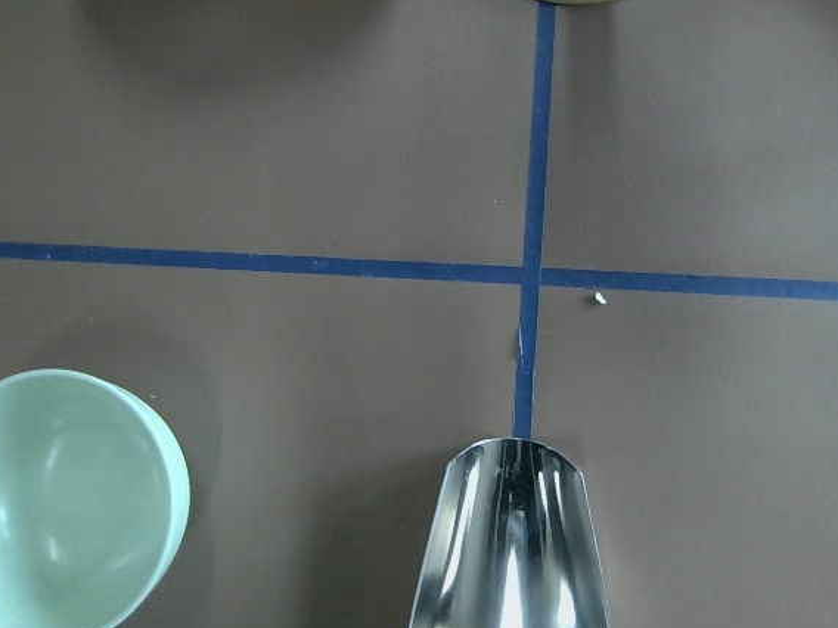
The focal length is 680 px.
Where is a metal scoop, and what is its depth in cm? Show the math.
Location: (509, 590)
Opposite edges: (425, 555), (598, 555)
Size in pixels = 598 − 425 = 173 px
Physical size ≈ 8.7 cm
Distance from the camera = focal length × physical size ÷ size in pixels = 680 × 8.7 ÷ 173 = 34.2 cm
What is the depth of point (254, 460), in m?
0.387
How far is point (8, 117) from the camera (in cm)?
41.9
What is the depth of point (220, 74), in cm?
40.8
